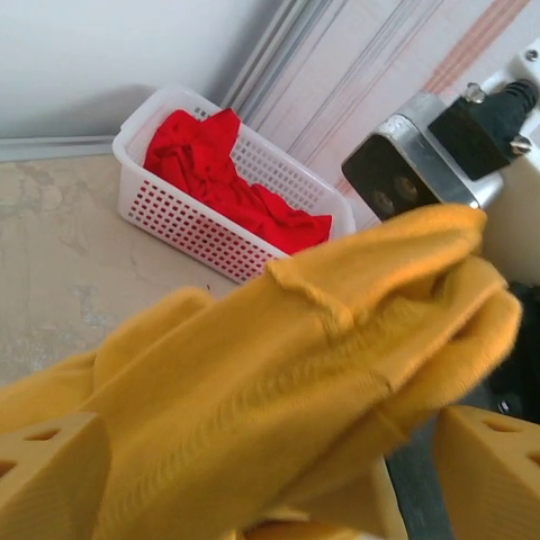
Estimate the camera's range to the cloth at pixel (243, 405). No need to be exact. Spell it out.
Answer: nine centimetres
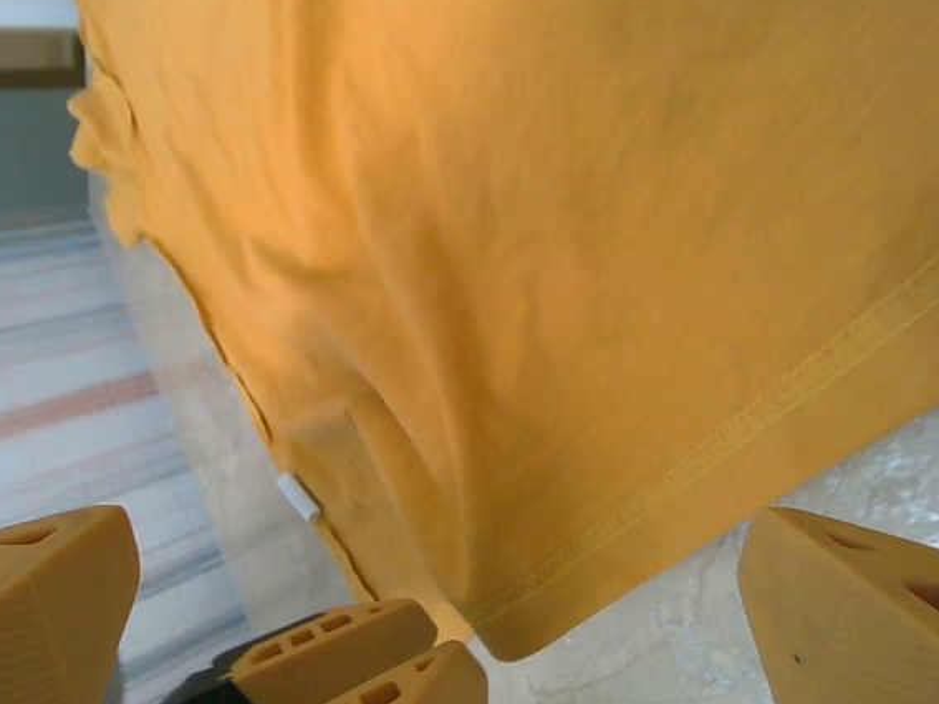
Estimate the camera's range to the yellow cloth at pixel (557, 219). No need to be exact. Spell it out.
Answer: twenty centimetres
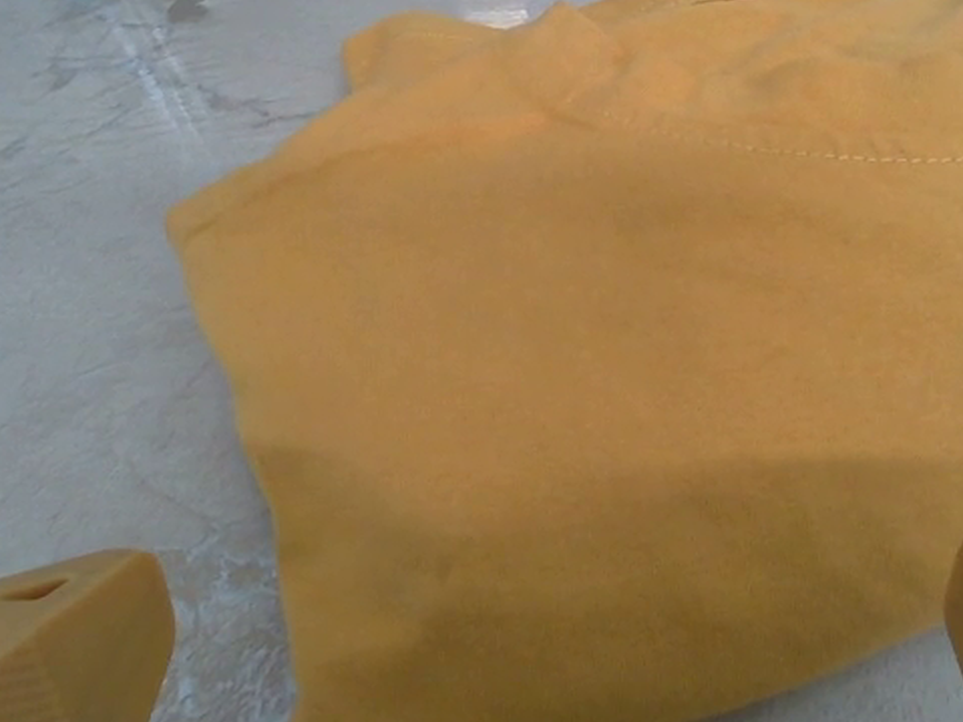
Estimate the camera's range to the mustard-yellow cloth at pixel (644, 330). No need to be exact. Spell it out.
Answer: fourteen centimetres
